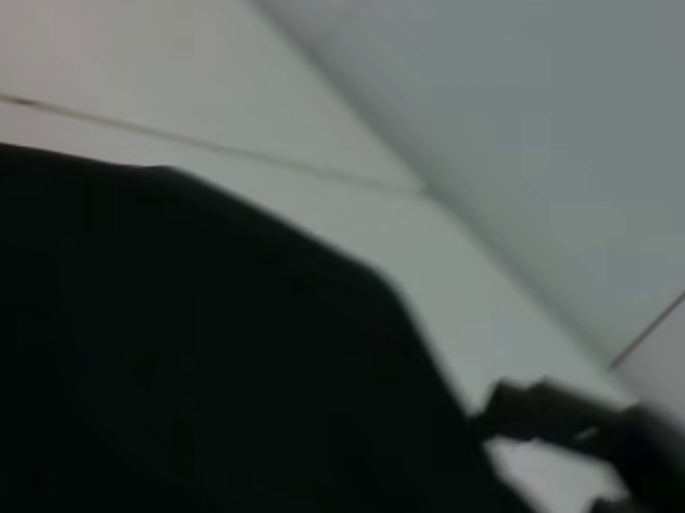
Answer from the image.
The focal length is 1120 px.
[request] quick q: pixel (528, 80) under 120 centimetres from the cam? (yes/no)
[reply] Yes
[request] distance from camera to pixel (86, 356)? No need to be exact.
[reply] 37 centimetres
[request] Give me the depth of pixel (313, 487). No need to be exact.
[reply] 40 centimetres
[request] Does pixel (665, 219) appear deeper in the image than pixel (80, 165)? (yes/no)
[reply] Yes
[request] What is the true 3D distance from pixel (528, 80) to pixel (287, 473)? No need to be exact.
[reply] 57 centimetres
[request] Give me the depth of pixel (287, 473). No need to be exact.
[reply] 40 centimetres
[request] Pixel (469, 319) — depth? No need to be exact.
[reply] 72 centimetres
